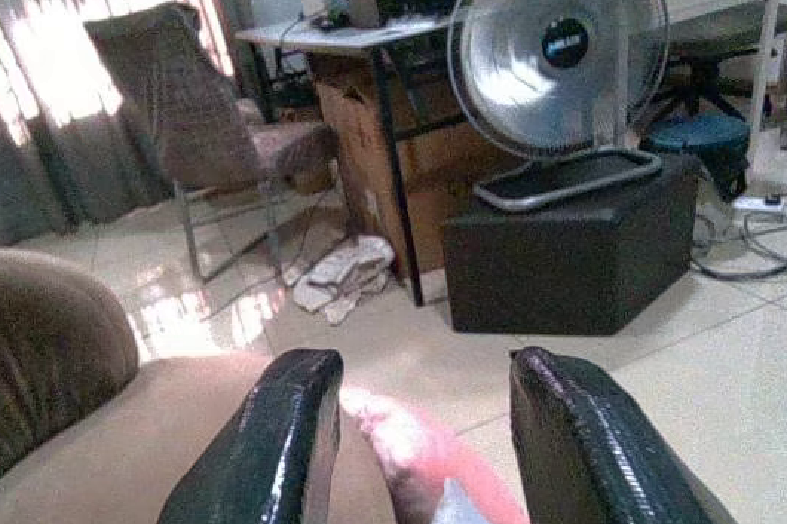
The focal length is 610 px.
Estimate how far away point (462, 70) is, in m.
1.17
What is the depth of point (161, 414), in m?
0.79
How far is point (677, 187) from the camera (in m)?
1.26
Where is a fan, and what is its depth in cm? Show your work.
Location: (556, 36)
Endpoints: (453, 83), (658, 83)
Apparent size = 658 - 453 = 205 px
Actual size ≈ 40.3 cm
Distance = focal length · actual size / apparent size = 610 · 40.3 / 205 = 119.9 cm
